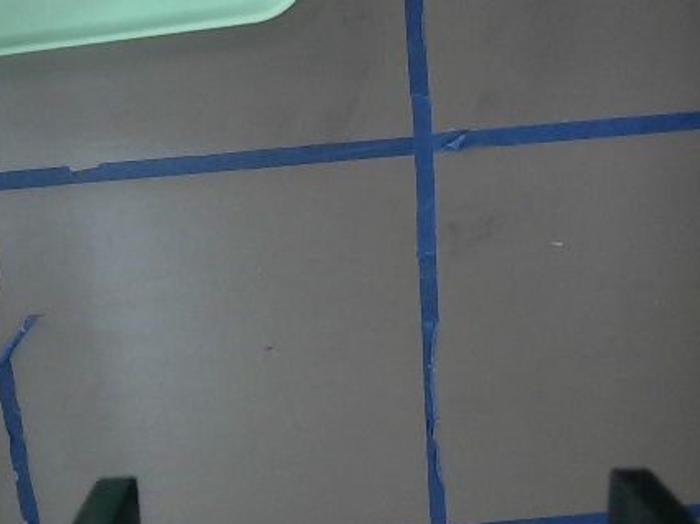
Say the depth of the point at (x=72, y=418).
0.443 meters
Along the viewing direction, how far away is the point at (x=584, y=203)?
0.426 meters
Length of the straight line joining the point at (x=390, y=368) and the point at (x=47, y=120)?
0.233 meters
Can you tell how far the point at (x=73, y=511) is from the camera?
0.461 meters
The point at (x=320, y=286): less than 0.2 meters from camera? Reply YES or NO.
NO
